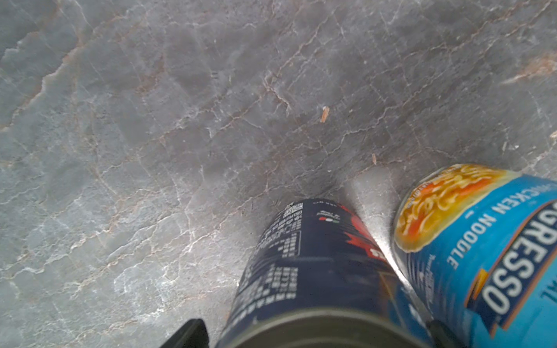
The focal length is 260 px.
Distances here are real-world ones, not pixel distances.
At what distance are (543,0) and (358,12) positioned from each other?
10.3 cm

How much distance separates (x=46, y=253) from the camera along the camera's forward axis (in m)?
0.19

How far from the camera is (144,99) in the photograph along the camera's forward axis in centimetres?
16.4

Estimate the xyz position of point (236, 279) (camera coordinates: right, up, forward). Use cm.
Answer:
(-2.6, -6.6, 17.6)

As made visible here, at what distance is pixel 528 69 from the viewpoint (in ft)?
0.45

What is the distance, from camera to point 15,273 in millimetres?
193

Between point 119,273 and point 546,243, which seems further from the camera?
point 119,273

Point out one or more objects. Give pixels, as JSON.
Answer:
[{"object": "darker can", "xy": [318, 264]}]

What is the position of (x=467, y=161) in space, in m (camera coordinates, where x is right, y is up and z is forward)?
(0.116, 0.007, 0.147)

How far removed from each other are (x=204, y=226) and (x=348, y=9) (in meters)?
0.15

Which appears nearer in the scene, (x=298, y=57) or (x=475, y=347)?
(x=475, y=347)

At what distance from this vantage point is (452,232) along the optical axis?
0.10 metres

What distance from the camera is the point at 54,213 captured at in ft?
0.60

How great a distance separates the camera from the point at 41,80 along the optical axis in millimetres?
170

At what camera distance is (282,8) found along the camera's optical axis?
0.15m

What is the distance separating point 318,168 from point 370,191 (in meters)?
0.04

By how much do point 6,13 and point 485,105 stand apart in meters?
0.27

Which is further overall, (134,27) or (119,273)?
(119,273)
